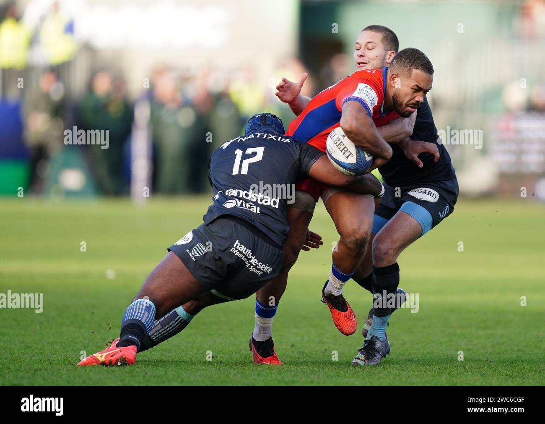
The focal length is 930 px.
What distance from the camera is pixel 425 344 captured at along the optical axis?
7.64m

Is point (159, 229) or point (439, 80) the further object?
point (439, 80)

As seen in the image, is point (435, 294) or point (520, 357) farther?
point (435, 294)

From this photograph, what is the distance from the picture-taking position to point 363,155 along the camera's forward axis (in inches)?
246

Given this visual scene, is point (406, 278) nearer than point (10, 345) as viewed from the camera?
No

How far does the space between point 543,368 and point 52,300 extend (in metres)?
5.42

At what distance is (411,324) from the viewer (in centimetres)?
889

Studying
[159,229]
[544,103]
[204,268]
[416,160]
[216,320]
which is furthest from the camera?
[544,103]

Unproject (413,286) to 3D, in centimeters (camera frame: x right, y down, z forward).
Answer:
(173, 91, 1148)

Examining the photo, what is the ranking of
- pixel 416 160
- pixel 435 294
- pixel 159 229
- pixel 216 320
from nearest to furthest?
pixel 416 160 → pixel 216 320 → pixel 435 294 → pixel 159 229

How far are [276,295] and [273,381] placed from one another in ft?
4.46

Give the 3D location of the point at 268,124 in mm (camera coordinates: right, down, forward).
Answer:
(-32, -631, 6688)

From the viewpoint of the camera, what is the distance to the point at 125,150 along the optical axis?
83.3ft

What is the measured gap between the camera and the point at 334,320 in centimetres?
684

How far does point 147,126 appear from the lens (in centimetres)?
2520

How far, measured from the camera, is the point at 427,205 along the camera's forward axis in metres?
7.34

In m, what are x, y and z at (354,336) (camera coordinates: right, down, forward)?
(0.72, 1.11, 8.25)

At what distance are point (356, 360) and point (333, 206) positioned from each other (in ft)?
3.63

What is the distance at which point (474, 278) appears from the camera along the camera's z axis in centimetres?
1237

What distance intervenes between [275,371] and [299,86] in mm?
2176

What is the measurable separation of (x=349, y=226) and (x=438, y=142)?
5.34ft

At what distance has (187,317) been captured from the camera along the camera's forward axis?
6.48 meters

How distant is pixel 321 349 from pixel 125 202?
17.4 m
